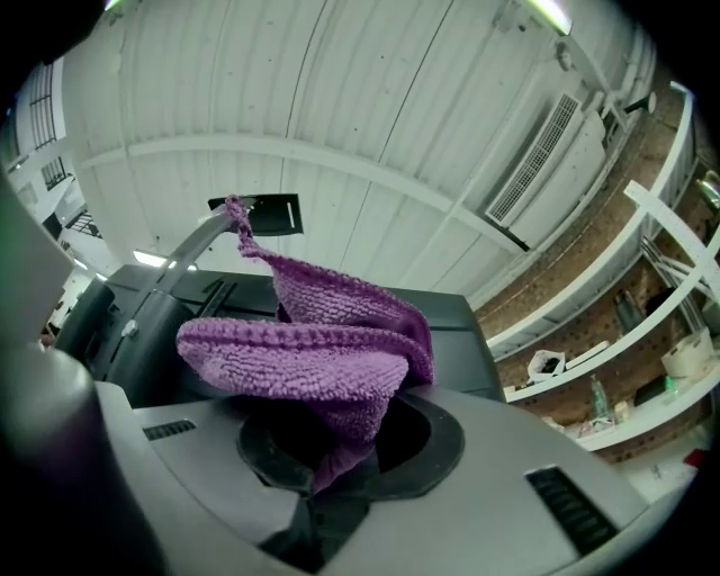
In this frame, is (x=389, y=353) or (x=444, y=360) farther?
(x=444, y=360)

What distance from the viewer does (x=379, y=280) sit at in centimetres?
211.9

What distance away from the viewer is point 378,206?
1.408m

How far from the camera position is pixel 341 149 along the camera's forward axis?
106.4cm

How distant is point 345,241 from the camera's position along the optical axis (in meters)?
1.705

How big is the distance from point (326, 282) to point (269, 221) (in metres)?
0.417

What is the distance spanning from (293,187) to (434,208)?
1258mm

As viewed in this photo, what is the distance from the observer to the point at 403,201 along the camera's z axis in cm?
135.6

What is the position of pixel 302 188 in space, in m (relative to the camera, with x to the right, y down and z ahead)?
(-0.466, -0.856, 1.297)

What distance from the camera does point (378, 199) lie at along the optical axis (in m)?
1.357

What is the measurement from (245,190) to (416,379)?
185.3 cm

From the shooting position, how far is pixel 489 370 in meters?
0.234

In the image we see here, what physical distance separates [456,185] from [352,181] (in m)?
0.878

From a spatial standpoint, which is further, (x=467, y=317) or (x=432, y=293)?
(x=432, y=293)

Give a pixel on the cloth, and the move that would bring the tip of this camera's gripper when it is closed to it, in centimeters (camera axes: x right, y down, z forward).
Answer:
(305, 338), offset (-1.2, -3.5, -4.7)

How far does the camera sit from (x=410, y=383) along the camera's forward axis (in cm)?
8.7

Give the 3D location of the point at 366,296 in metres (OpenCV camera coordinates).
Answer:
(0.004, 0.003, 0.075)

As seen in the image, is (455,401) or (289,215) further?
(289,215)
